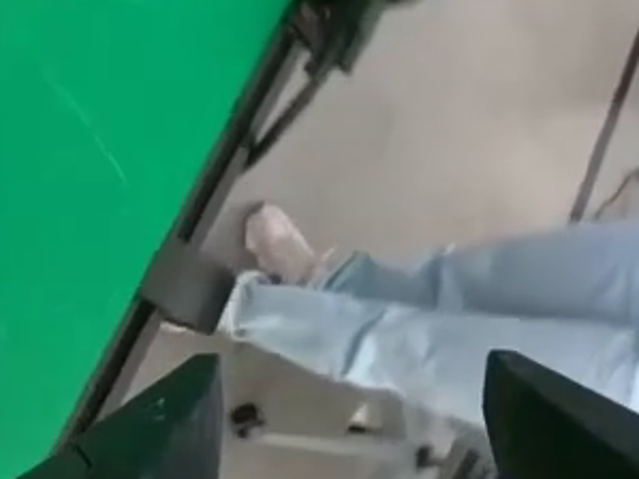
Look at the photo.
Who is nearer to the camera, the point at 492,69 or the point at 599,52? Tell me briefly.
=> Looks like the point at 492,69.
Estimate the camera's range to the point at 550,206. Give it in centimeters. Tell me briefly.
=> Maybe 189 centimetres.
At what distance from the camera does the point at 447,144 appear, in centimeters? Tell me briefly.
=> 156 centimetres.
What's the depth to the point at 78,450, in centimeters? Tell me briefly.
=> The depth is 7 centimetres.
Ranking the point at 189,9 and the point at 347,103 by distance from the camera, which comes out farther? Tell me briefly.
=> The point at 347,103 is further.
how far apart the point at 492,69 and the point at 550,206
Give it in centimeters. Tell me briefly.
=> They're about 45 centimetres apart.
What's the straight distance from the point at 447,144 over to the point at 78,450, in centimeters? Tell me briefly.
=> That's roughly 154 centimetres.
